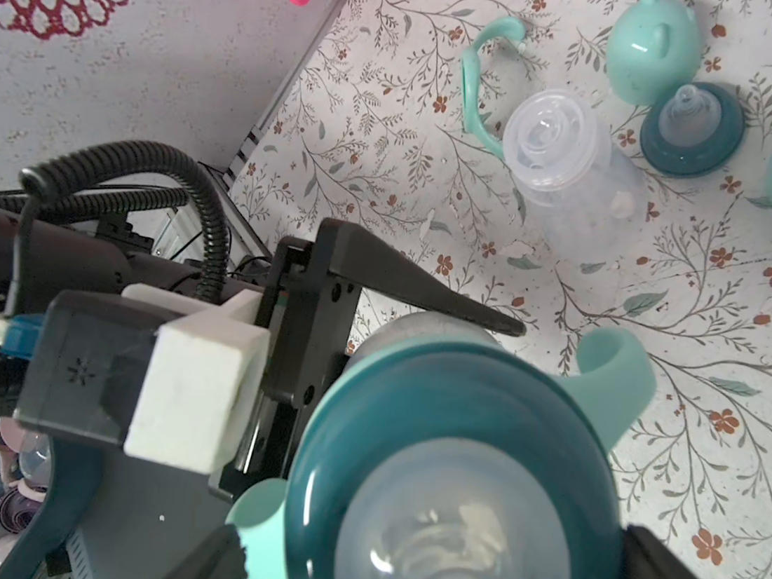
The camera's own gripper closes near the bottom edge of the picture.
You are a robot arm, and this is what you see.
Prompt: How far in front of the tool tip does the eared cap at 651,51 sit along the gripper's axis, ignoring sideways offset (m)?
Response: 0.314 meters

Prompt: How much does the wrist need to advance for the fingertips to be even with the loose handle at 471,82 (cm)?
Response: 36.7 centimeters

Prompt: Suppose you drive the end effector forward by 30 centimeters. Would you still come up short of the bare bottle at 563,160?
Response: No

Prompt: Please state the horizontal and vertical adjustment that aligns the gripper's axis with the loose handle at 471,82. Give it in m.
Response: 0.032 meters to the right / 0.056 meters up

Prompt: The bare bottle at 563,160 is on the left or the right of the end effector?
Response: Right

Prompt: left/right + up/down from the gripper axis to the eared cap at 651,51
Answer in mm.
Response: 157 millimeters to the right / 79 millimeters up

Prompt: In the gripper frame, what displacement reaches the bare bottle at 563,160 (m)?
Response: 0.070 meters to the right / 0.032 meters up / 0.194 meters forward

